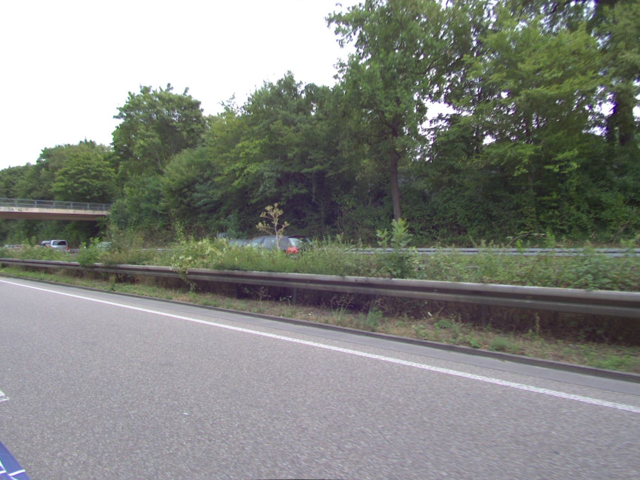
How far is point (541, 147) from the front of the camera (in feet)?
62.8

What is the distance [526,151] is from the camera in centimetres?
1838

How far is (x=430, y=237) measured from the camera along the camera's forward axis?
24.9 m

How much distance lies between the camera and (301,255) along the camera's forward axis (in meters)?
9.78

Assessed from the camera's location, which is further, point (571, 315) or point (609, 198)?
point (609, 198)

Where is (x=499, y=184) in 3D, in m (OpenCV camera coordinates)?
(9.80, -2.96, 22.34)

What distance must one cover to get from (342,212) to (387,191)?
3.89 metres

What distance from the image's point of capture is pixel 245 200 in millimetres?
37677

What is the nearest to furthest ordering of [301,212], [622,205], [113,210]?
1. [622,205]
2. [301,212]
3. [113,210]

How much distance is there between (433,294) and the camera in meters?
6.35

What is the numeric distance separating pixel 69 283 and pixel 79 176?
2196 inches

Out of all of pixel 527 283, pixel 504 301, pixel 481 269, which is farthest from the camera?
pixel 481 269

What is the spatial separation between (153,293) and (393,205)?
19.3 metres

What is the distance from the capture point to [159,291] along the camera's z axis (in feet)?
37.7

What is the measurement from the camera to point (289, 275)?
8301 millimetres

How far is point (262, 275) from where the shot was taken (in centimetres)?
891

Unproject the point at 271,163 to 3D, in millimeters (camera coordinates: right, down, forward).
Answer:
(-3653, -5630, 29905)

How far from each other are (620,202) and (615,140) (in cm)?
334

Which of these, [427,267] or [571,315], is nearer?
[571,315]

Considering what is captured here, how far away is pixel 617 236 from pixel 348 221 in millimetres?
16027

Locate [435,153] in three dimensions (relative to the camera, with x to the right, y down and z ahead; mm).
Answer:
(6574, -4825, 23222)

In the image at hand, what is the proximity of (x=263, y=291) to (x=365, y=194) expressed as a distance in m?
21.6

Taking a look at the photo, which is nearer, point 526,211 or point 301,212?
point 526,211
